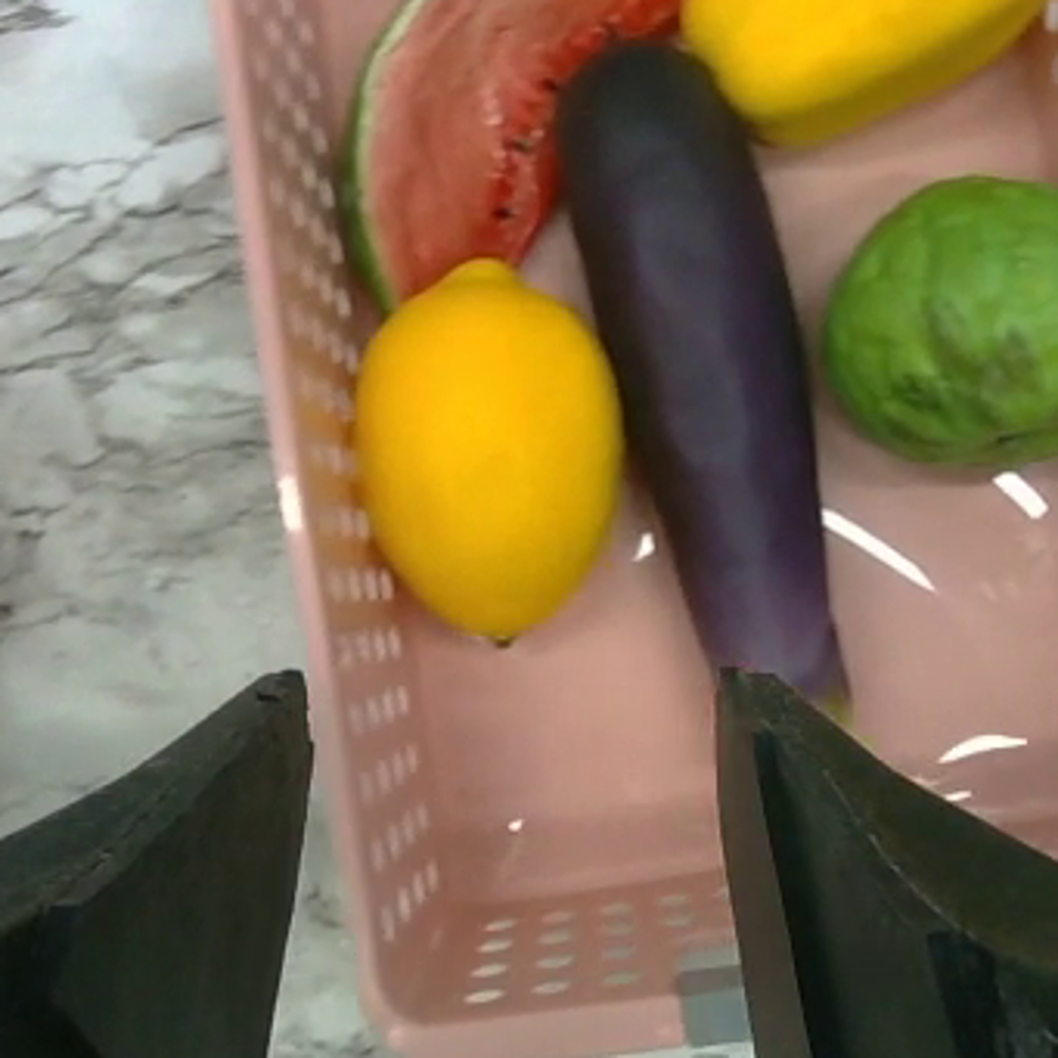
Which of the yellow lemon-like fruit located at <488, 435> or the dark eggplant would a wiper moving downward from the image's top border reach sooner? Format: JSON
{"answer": "the dark eggplant"}
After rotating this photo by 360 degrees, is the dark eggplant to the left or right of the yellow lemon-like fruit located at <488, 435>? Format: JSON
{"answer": "right"}
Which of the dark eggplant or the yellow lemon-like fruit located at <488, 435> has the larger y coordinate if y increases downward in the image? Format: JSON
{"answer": "the yellow lemon-like fruit"}
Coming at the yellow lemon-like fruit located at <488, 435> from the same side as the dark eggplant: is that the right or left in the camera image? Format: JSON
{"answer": "right"}
